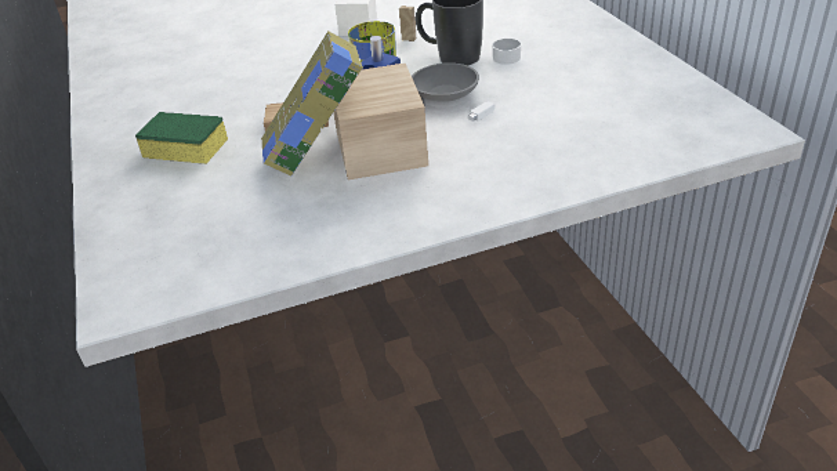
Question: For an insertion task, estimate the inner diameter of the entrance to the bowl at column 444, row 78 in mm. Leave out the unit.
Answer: 93

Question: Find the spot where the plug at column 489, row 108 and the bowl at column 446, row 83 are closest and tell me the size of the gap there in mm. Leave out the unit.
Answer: 28

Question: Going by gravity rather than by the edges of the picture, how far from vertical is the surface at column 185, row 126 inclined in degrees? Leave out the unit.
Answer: 90

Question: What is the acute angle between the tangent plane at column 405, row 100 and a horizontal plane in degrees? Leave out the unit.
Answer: 0

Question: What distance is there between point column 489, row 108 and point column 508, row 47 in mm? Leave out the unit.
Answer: 198

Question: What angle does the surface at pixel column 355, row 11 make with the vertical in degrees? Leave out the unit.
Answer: 1

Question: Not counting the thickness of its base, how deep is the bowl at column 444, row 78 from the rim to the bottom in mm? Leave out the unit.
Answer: 23

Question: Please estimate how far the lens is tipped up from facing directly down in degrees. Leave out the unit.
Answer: 52

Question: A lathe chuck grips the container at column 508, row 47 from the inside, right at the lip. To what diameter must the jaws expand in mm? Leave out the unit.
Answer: 42

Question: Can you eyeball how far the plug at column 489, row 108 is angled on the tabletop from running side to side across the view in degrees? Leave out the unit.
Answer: 46

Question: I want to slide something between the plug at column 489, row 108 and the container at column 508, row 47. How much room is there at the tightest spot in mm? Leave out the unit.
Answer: 136

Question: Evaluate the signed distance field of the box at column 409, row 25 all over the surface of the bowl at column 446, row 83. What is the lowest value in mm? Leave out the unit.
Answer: 147

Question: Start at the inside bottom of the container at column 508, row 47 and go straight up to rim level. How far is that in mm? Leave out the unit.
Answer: 17

